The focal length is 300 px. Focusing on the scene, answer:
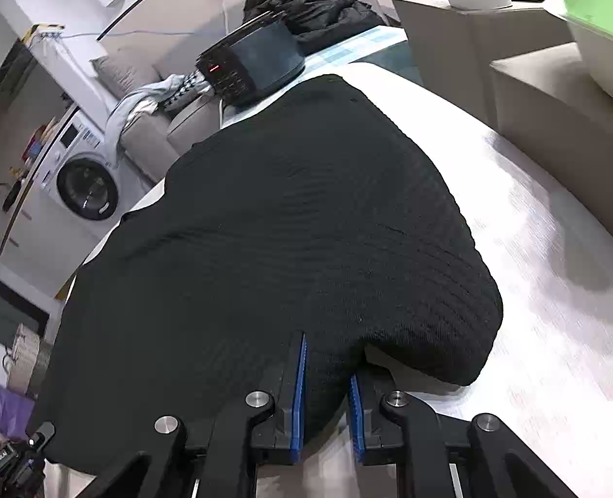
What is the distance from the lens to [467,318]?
106 mm

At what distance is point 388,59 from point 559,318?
2.732 feet

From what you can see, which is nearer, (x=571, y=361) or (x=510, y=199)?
(x=571, y=361)

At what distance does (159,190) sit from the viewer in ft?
1.514

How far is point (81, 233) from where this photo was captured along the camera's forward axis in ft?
6.718

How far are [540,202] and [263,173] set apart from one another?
0.222 m

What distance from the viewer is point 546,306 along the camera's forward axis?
106mm

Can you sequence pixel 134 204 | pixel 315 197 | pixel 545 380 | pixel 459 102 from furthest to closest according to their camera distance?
pixel 134 204, pixel 459 102, pixel 315 197, pixel 545 380

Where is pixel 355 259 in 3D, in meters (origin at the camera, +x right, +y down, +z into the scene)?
(0.026, 0.005, 0.159)

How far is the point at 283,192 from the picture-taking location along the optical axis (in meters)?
0.231

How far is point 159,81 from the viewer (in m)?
1.750

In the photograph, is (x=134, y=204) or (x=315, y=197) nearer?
(x=315, y=197)

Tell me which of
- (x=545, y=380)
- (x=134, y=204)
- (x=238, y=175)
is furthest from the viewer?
(x=134, y=204)

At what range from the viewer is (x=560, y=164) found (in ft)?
0.400

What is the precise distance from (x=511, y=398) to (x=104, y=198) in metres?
2.401

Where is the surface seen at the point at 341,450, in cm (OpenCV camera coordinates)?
(1.5, 9.6, 11.7)

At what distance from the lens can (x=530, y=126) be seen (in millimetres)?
134

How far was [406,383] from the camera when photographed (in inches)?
4.80

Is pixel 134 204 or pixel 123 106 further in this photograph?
pixel 134 204

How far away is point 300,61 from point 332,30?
0.220 m

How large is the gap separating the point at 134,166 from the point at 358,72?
190.0cm

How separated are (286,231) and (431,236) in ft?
0.322

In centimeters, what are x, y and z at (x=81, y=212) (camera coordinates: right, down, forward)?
(-172.7, -31.1, 178.6)
